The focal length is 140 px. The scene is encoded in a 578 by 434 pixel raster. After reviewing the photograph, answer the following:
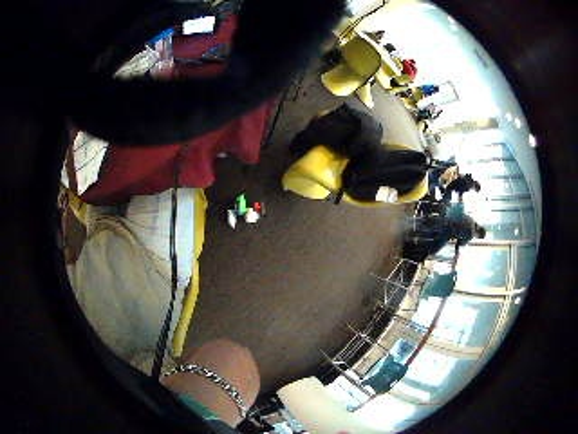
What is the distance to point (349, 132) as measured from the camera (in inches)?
25.39

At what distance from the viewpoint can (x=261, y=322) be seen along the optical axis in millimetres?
962

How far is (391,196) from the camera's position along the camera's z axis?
1.951 feet

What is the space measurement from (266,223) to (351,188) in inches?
26.30

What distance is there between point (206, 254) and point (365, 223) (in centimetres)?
159.2

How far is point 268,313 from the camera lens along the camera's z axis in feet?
3.26

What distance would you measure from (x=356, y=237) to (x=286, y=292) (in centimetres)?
91.4

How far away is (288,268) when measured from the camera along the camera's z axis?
3.614 feet

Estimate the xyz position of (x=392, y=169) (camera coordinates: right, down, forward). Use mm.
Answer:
(484, -192, 576)

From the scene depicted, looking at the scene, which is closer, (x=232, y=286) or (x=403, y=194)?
(x=403, y=194)

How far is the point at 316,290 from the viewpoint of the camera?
1188 millimetres

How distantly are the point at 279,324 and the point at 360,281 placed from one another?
100.9 centimetres

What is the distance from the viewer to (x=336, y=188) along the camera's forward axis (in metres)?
0.73

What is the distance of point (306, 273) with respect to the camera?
45.66 inches

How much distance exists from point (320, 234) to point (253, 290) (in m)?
0.74

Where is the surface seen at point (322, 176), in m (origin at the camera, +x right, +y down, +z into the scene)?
(0.149, -0.167, 0.709)

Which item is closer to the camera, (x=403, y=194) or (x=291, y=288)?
(x=403, y=194)

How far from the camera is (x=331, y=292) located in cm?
124.9

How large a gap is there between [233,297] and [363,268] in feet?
4.56

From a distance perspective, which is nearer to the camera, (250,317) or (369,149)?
(369,149)

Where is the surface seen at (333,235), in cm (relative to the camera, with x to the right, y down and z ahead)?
(38.0, 26.5, 130.2)
